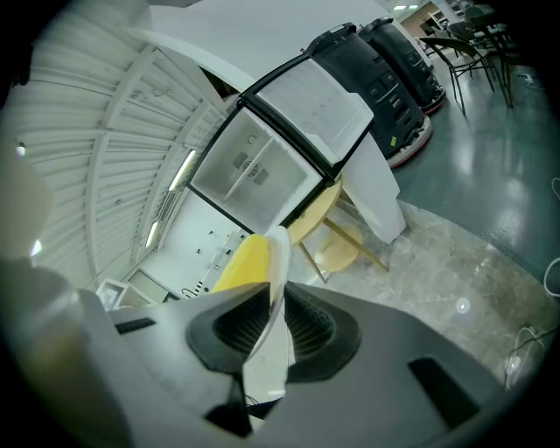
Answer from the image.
Is it point [371, 132] or point [218, 235] that's closer to the camera?
=> Point [371, 132]
What's the distance to point [232, 127] from the camera position?
=> 43.7cm
Less than 30cm from the camera: is that where point [377, 302] is? (Y/N)
=> N
How far into the scene is point [234, 231], counting from the camera?
=> 399.9cm
What is the depth separation between point [219, 137] and point [385, 222], the farther of the two?
=> 29.0cm
Kindly provide the distance between point [219, 137] and point [377, 302].
=> 121.0cm
